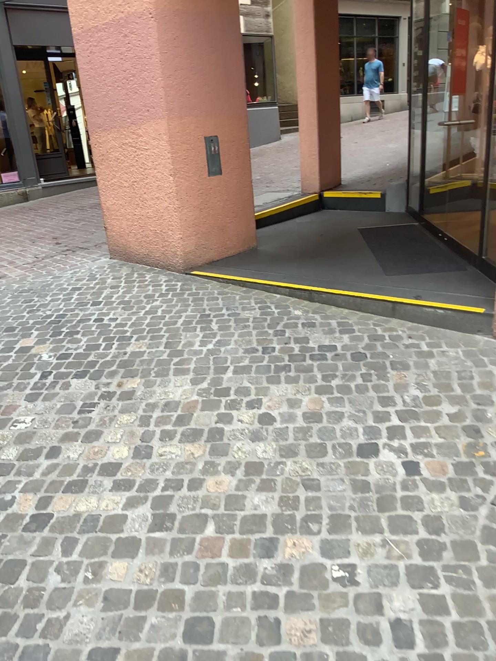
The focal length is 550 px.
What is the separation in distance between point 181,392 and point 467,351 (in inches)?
60.3

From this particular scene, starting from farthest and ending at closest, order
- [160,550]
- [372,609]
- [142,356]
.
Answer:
[142,356], [160,550], [372,609]

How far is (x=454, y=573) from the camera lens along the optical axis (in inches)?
67.4

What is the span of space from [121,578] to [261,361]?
4.80 feet

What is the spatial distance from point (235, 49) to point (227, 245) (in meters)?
1.59

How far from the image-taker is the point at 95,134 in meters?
4.62

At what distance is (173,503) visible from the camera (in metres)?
2.10

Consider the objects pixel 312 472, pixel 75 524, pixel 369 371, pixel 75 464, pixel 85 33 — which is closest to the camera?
pixel 75 524

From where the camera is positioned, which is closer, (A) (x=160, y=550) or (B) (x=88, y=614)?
(B) (x=88, y=614)

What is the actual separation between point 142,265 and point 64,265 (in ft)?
2.47

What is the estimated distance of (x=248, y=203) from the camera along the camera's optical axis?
4.90 m

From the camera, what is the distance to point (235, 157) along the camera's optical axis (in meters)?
4.64

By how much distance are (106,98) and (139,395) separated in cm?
273

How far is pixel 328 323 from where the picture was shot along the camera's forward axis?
11.1 feet

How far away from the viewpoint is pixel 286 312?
3562mm

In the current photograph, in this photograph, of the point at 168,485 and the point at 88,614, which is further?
the point at 168,485

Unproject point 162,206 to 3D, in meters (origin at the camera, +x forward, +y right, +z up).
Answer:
(4.38, -0.67, 0.93)

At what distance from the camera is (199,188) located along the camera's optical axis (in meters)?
4.45

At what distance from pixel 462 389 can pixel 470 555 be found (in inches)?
38.7

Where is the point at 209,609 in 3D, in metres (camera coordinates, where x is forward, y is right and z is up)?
(1.68, -0.11, -0.87)

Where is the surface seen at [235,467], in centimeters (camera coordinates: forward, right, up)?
(225, -5, -59)

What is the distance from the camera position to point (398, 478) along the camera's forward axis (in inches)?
83.2
